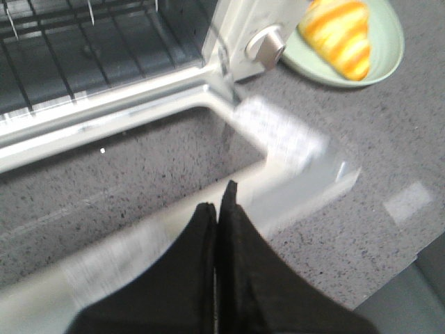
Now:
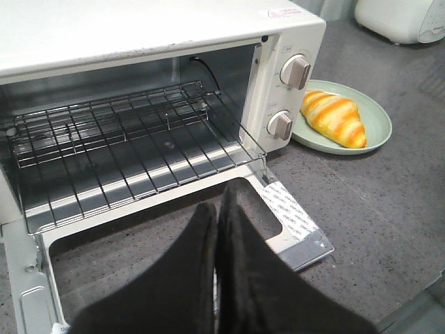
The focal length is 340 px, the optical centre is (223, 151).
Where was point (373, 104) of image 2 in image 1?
[385, 9]
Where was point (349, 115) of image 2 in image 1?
[356, 30]
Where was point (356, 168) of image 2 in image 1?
[347, 105]
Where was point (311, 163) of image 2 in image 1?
[294, 94]
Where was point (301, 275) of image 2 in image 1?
hidden
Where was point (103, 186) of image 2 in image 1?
out of view
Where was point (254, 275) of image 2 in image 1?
on the gripper
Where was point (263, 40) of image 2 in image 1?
out of view
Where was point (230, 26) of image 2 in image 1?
out of view
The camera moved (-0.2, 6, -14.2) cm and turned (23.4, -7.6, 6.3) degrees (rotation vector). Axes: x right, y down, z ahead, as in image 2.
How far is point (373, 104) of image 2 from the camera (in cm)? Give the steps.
Match in image 1: (385, 9)
Lens distortion: small
Corrected for the turn = (385, 9) rotated by (-23.4, 7.6, -6.3) degrees = (417, 132)
Disparity in x = 417 - 373 = 44 px
Pixels from centre = 417 - 223 = 194 px
Depth = (focal length * move right - pixels from centre * move ahead) / disparity = (340 * (-0.2) - 194 * (-14.2)) / 44 = (-68 - (-2754.8)) / 44 = 2686.8 / 44 = 61.1 cm
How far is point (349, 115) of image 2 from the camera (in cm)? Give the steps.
Match in image 1: (356, 30)
Lens distortion: small
Corrected for the turn = (356, 30) rotated by (-23.4, 7.6, -6.3) degrees = (394, 155)
Disparity in x = 394 - 349 = 45 px
Pixels from centre = 394 - 223 = 171 px
Depth = (focal length * move right - pixels from centre * move ahead) / disparity = (340 * (-0.2) - 171 * (-14.2)) / 45 = (-68 - (-2428.2)) / 45 = 2360.2 / 45 = 52.4 cm
